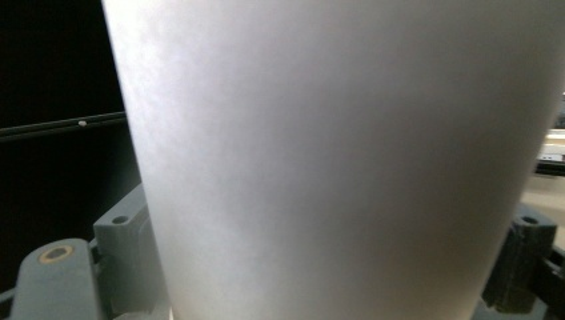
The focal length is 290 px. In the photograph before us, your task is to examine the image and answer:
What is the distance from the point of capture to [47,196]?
3.306ft

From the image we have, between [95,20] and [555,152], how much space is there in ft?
5.625

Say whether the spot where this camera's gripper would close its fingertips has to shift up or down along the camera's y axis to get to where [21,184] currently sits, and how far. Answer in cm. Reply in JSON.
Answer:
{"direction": "down", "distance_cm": 7.7}

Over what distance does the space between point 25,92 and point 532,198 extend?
2.010 meters

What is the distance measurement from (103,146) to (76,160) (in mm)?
102

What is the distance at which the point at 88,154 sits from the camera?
1078 millimetres

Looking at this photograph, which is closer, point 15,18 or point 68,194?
point 15,18

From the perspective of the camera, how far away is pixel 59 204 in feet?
3.391

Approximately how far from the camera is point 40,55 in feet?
3.075

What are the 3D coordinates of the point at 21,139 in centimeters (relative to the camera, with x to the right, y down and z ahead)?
(-85.1, -6.6, 94.1)

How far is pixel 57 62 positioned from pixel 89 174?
40.4cm

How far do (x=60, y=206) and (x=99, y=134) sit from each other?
29.0 cm

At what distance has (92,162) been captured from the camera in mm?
1093

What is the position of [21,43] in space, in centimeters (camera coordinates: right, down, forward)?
(-81.3, -36.4, 90.2)

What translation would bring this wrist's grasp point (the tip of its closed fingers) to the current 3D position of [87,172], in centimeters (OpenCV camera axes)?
(-74.2, 4.3, 97.2)

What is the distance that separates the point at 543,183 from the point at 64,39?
6.386ft

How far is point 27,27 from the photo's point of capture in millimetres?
903

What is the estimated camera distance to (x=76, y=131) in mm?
1041

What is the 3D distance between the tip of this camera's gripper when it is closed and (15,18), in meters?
1.209

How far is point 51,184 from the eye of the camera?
101.2cm

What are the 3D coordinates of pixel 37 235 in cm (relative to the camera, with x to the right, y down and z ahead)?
(-84.7, 26.3, 99.8)

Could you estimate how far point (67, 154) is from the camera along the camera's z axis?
1.033 meters

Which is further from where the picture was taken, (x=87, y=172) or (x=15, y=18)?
(x=87, y=172)
